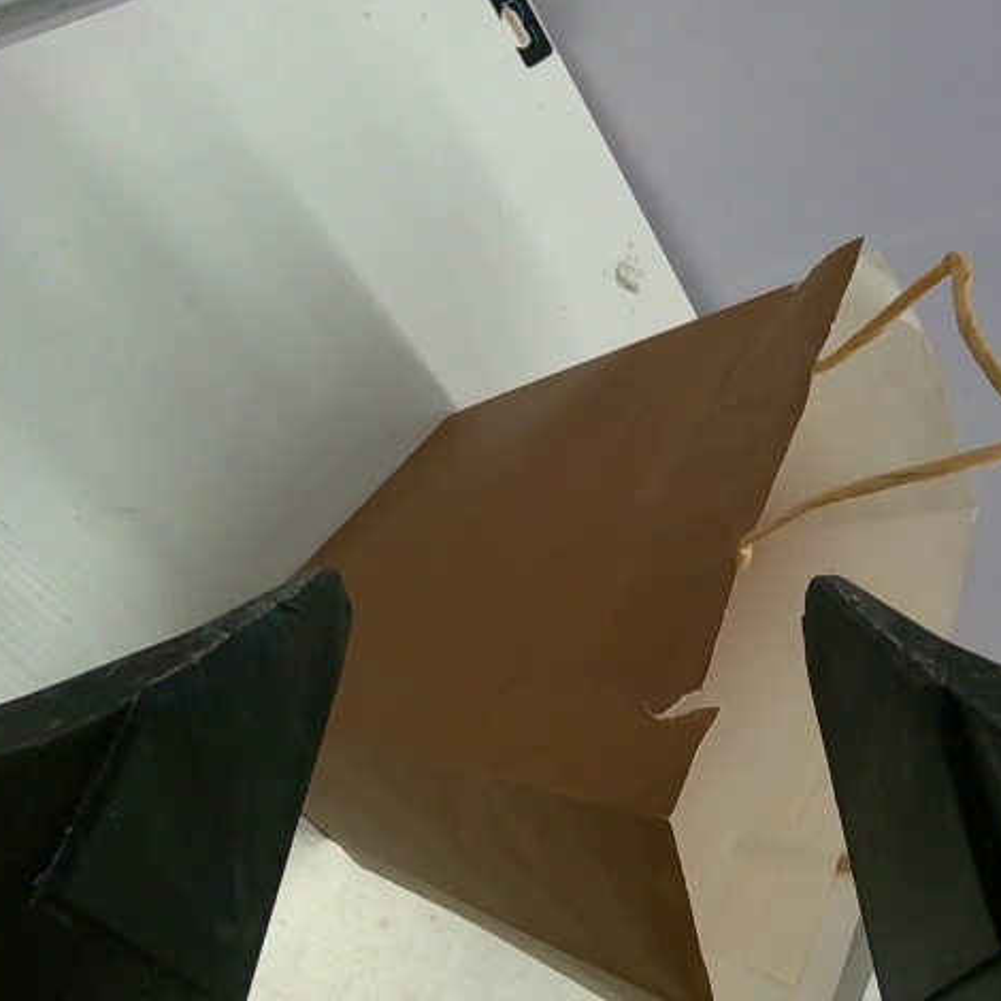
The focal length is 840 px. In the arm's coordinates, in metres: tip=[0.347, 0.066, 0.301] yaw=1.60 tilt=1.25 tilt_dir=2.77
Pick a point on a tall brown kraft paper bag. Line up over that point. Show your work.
Tall brown kraft paper bag: at (571, 744)
Spot straight below the gripper: (57, 621)
Offset right in the picture ≈ 0.052 m
Offset up in the picture ≈ -0.034 m
Picture right, in the arm's axes = (cos(yaw), sin(yaw)) = (cos(1.60), sin(1.60)) = (-0.029, 1.000)
Picture up, in the arm's axes = (-sin(yaw), cos(yaw)) = (-1.000, -0.029)
Move = offset right · picture right + offset up · picture up = 0.052 · (-0.029, 1.000) + (-0.034) · (-1.000, -0.029) = (0.032, 0.053) m
New position = tip + move = (0.347, 0.066) + (0.032, 0.053) = (0.379, 0.119) m
Distance to move = √(0.032² + 0.053²) = 0.062 m
Lined up already (within 0.02 m)? 0.062 ≥ 0.02, so no
